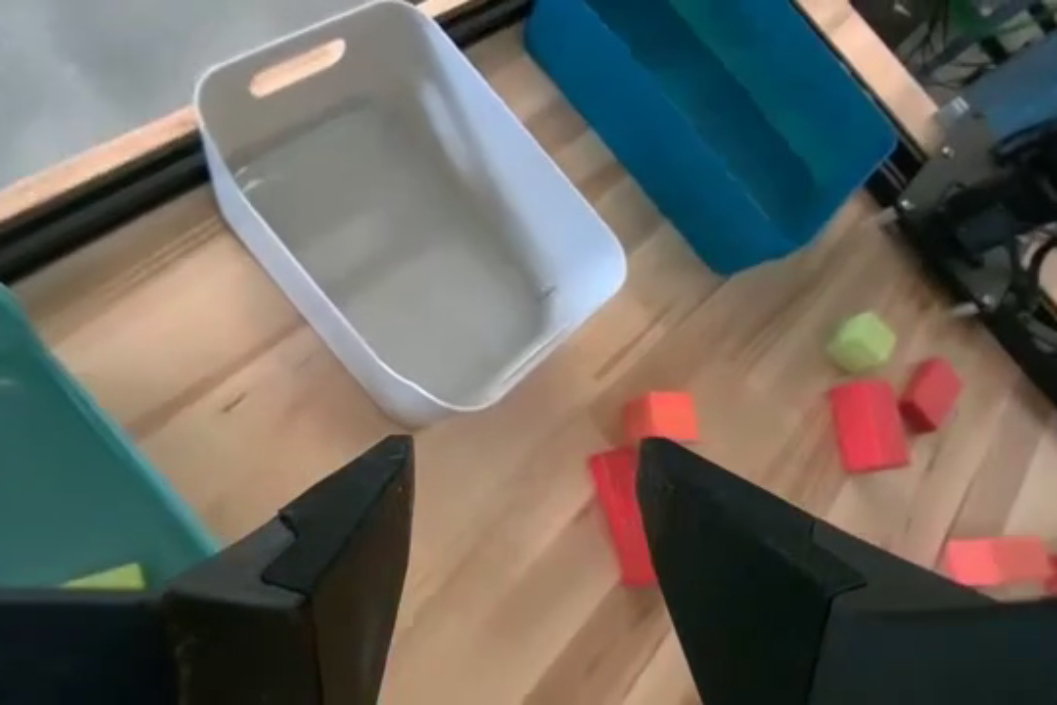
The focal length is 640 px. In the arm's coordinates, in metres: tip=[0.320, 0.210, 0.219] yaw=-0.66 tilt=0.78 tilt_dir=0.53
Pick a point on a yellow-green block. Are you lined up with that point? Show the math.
Yellow-green block: at (864, 339)
Going straight down, the gripper lands at: (340, 553)
Error right in the image ~ 0.358 m
Error up in the image ~ 0.154 m
Image right, in the arm's axes = (cos(yaw), sin(yaw)) = (cos(-0.66), sin(-0.66)) = (0.790, -0.613)
Image up, in the arm's axes = (-sin(yaw), cos(yaw)) = (0.613, 0.790)
Move = error right * image right + error up * image up = 0.358 * (0.790, -0.613) + 0.154 * (0.613, 0.790) = (0.377, -0.098) m
Target = tip + move = (0.320, 0.210) + (0.377, -0.098) = (0.697, 0.112) m
Distance to move = sqrt(0.377**2 + (-0.098)**2) = 0.390 m
Lined up (within 0.02 m)? 0.390 >= 0.02, so no
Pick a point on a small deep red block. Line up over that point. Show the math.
Small deep red block: at (864, 418)
Going straight down, the gripper lands at: (340, 553)
Error right in the image ~ 0.348 m
Error up in the image ~ 0.096 m
Image right, in the arm's axes = (cos(yaw), sin(yaw)) = (cos(-0.66), sin(-0.66)) = (0.790, -0.613)
Image up, in the arm's axes = (-sin(yaw), cos(yaw)) = (0.613, 0.790)
Move = error right * image right + error up * image up = 0.348 * (0.790, -0.613) + 0.096 * (0.613, 0.790) = (0.334, -0.137) m
Target = tip + move = (0.320, 0.210) + (0.334, -0.137) = (0.654, 0.073) m
Distance to move = sqrt(0.334**2 + (-0.137)**2) = 0.361 m
Already lined up (within 0.02 m)? 0.361 >= 0.02, so no
